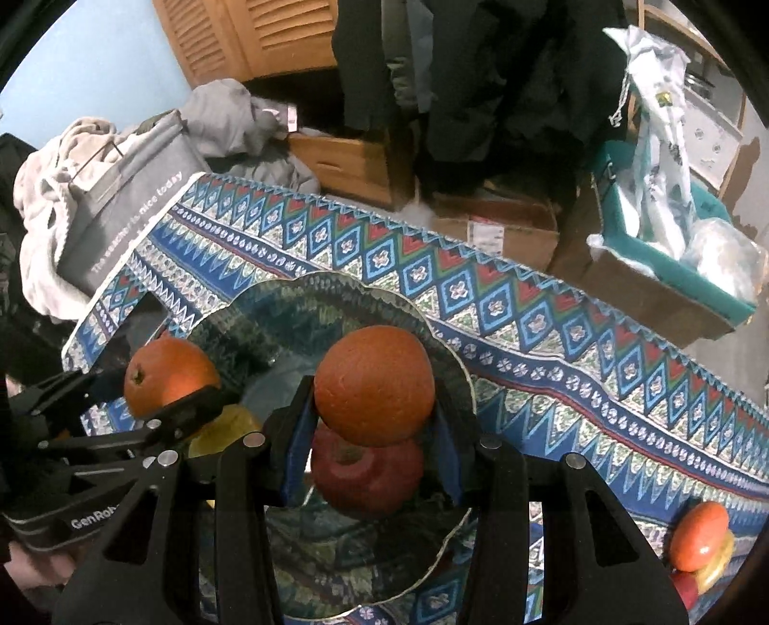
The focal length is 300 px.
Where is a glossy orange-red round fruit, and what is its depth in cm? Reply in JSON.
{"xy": [375, 385], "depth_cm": 9.2}
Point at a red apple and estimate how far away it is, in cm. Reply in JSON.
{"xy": [366, 482], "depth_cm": 13.4}
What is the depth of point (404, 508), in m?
0.164
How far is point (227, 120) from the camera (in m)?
0.524
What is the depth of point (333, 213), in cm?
28.8
